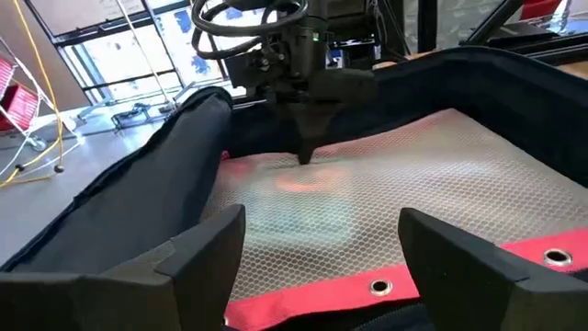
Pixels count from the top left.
remaining fingertip advance to the pouch at <414, 184> (mm):
164
the pouch at <414, 184> lateral offset from the fingertips (mm; count left as positive):
-101
